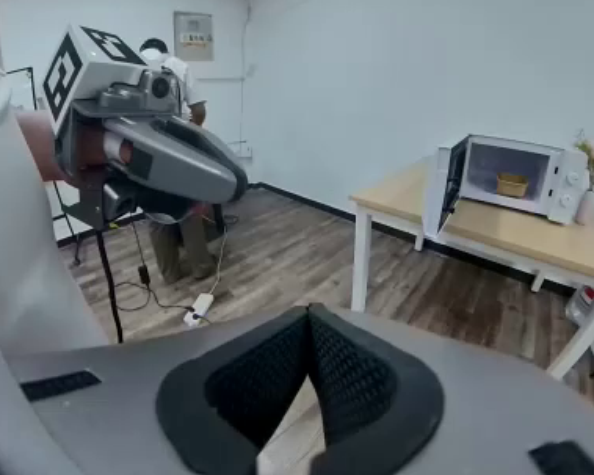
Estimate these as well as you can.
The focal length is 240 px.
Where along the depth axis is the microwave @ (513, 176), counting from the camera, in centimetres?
68.9
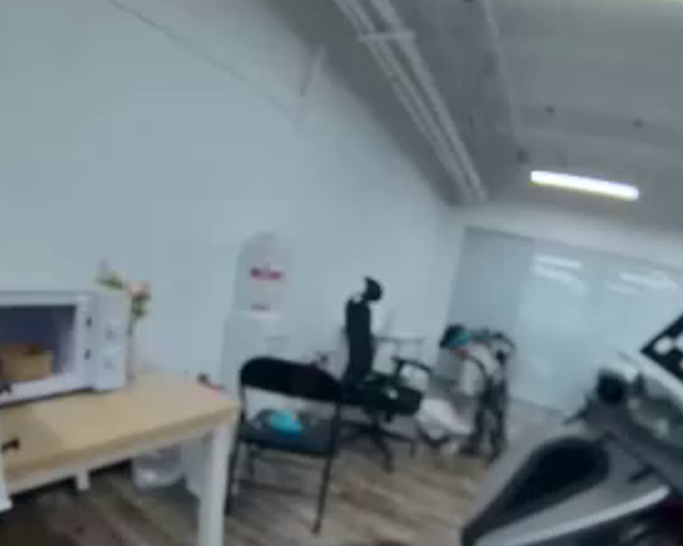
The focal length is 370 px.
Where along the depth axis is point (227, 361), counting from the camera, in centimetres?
219.6
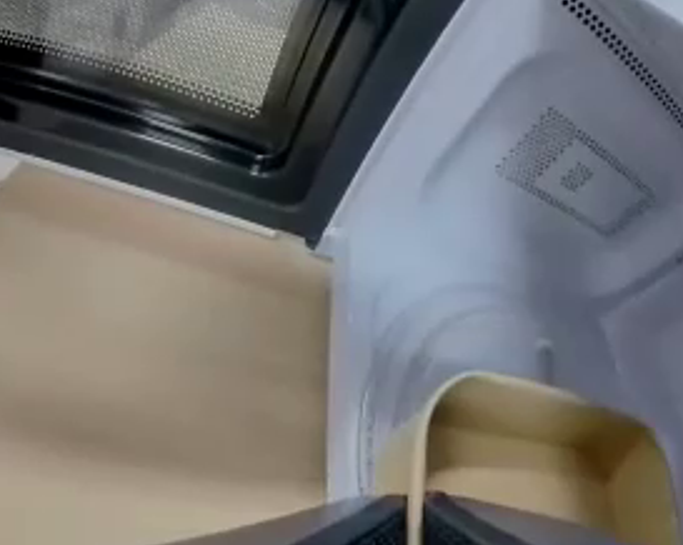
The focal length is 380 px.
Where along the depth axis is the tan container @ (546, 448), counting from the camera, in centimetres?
14.9
